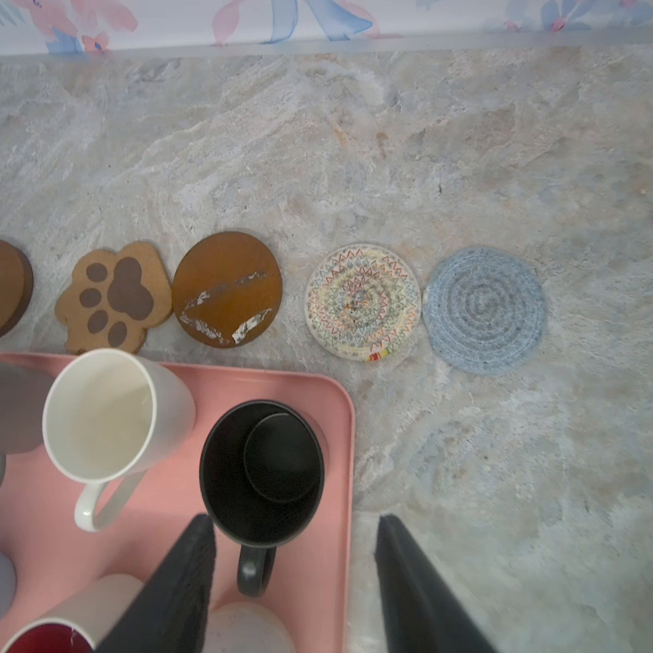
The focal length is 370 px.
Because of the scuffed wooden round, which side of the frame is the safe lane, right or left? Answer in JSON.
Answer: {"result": "right"}
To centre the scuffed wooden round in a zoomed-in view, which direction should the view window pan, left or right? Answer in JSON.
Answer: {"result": "left"}
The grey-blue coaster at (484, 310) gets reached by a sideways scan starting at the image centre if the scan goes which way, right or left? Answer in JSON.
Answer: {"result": "right"}
